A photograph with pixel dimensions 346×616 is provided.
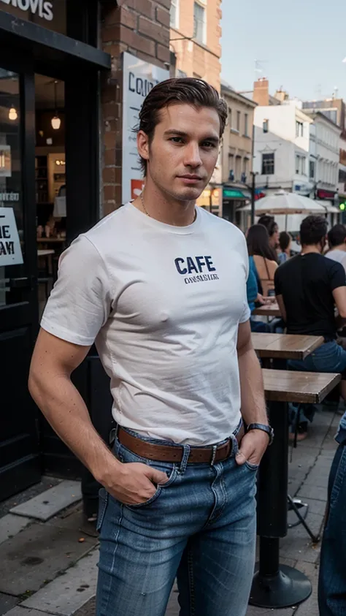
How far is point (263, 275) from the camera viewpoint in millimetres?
7242

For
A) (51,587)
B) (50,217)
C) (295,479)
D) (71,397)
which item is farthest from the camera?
(50,217)

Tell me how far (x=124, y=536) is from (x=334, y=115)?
71028 millimetres

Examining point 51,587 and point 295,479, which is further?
point 295,479

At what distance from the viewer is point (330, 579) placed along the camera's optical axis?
2236 mm

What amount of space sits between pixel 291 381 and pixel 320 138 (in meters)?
57.1

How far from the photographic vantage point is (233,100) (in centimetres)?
3756

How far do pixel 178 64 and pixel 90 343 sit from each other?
28.1m

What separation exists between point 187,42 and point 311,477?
87.9ft

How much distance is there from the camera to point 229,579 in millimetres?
1718

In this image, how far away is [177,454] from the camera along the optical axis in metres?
1.60

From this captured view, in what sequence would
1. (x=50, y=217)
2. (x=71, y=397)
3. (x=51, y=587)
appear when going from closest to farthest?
(x=71, y=397) < (x=51, y=587) < (x=50, y=217)

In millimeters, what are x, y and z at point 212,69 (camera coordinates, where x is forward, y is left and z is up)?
(29984, -1830, 10982)

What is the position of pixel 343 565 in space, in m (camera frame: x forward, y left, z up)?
(2.18, -0.57, -0.86)

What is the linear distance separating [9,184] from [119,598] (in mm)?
2770

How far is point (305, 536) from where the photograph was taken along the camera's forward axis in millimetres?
3641

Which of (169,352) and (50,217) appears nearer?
(169,352)

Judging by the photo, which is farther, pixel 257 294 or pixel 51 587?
pixel 257 294

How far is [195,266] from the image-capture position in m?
1.67

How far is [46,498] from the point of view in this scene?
395cm

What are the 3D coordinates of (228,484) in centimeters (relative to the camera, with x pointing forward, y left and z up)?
(171, -15, -46)

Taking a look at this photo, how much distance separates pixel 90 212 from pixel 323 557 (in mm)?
2665

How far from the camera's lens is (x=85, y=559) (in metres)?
3.28
